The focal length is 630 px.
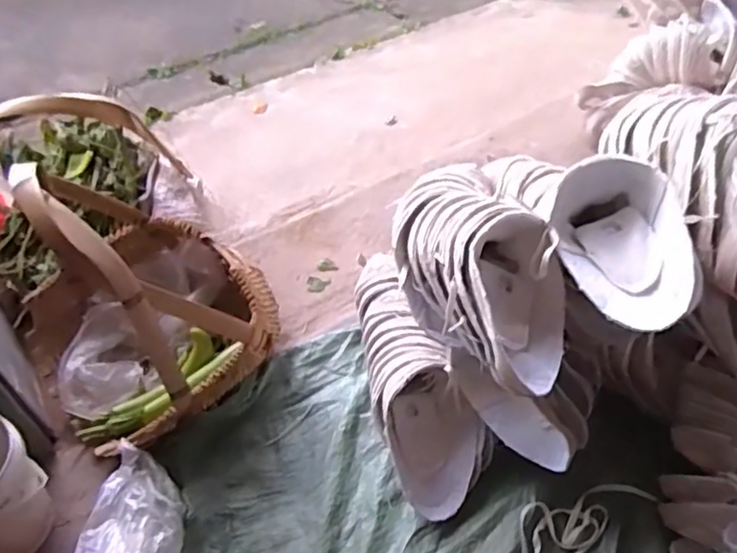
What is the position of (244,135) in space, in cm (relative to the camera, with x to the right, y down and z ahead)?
(-36.6, -40.8, 199.1)

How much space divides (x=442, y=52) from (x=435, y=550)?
6.075ft

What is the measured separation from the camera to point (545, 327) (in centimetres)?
77.5

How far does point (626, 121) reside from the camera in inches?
36.28

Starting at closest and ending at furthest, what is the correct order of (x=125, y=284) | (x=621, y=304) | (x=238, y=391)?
(x=621, y=304) < (x=125, y=284) < (x=238, y=391)

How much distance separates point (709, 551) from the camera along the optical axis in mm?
796

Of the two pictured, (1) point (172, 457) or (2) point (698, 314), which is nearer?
(2) point (698, 314)

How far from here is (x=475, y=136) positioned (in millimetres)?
1829

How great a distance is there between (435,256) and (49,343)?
0.774 metres

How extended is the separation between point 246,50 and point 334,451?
2.008 m

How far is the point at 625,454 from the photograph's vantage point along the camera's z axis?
3.537 feet

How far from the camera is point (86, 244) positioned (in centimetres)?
80.2

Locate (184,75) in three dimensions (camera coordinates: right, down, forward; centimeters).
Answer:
(-66.2, -71.4, 245.9)

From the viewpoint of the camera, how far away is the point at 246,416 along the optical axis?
1.075m

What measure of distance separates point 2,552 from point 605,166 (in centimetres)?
98.1

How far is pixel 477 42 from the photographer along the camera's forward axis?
236.2 centimetres

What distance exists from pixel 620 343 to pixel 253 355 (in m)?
0.576

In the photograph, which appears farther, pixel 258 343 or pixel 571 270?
pixel 258 343

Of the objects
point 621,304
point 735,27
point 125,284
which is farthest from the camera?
point 735,27

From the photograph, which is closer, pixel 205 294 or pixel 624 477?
pixel 624 477

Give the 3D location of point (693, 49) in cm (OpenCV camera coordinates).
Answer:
(73.7, -50.3, 145.4)

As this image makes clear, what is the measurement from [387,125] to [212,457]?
121.2 cm

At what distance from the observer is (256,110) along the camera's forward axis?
2094 millimetres
